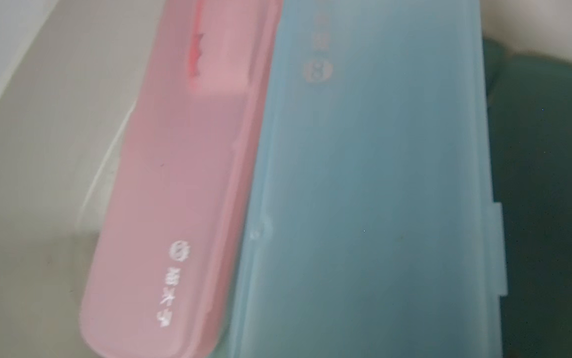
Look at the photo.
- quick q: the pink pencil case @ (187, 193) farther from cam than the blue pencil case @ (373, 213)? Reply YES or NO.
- YES.
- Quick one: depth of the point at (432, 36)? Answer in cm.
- Approximately 11.6 cm.
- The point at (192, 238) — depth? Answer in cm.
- The camera is 16.9 cm from the point at (192, 238).
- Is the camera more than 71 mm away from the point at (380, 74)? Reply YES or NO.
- YES.
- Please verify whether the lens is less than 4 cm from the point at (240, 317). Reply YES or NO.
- NO.
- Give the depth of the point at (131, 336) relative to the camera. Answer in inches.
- 6.7 in, roughly.
